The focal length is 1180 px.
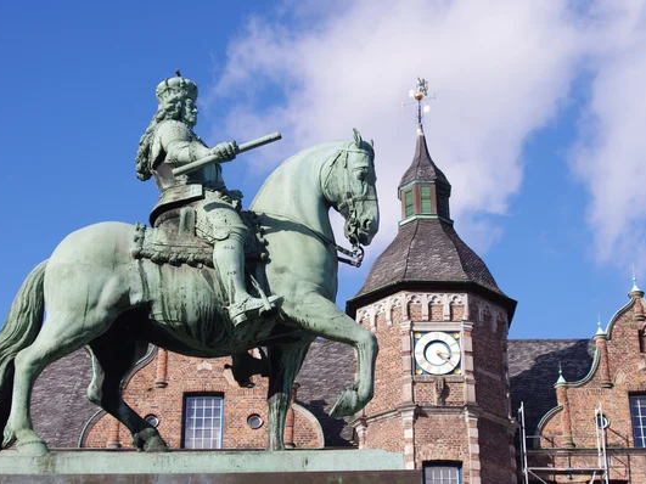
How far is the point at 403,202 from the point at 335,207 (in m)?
26.0

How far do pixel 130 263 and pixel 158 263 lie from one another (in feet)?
0.75

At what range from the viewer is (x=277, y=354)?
1018 cm

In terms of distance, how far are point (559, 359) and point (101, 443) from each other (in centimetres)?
1432

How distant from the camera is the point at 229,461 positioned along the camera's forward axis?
9.12 m

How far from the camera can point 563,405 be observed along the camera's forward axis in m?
32.2

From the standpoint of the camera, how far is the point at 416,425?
29911 millimetres

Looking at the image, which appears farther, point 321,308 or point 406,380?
point 406,380

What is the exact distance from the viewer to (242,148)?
9.85m

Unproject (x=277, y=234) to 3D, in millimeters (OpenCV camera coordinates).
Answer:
(-383, -67, 10025)

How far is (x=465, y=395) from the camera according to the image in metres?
30.3

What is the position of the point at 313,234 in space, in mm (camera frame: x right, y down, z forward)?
(-83, -68, 10086)

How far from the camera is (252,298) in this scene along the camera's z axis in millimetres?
9339

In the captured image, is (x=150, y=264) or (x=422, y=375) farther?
(x=422, y=375)

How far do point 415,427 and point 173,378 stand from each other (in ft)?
21.6

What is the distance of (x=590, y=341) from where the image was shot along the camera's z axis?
122 ft

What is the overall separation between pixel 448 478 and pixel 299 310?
20803 mm

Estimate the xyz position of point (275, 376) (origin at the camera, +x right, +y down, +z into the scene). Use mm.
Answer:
(-408, 1157, 10150)

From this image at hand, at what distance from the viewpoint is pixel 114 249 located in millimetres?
9735

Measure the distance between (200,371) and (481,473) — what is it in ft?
25.9
